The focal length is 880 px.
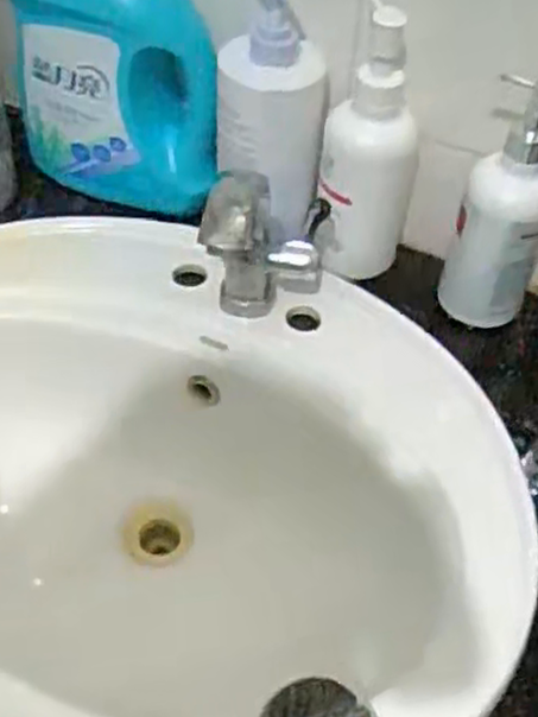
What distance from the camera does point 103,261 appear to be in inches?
28.37

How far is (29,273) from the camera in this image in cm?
70.2

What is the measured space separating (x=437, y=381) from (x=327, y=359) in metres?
0.086

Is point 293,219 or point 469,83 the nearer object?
point 469,83

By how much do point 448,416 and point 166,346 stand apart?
22.2cm

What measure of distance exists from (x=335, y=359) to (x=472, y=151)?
0.191m

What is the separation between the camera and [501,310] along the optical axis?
683 millimetres

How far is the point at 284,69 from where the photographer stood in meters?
0.646

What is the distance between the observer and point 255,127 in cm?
66.9

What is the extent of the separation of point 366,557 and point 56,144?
0.435 meters

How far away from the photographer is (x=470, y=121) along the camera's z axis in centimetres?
64.6

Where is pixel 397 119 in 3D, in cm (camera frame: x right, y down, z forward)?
(9.5, -17.6, 64.2)

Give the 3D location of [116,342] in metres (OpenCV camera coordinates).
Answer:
(-0.118, -0.013, 0.690)

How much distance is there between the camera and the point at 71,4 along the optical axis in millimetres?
671

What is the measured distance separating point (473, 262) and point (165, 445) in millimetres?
280

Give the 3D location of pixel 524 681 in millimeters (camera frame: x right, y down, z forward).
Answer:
(153, 194, 520)

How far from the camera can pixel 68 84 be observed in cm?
71.8

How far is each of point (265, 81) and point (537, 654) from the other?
0.435 meters

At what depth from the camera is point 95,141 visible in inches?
29.50

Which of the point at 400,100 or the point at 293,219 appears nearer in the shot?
the point at 400,100

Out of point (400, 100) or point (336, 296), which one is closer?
point (400, 100)
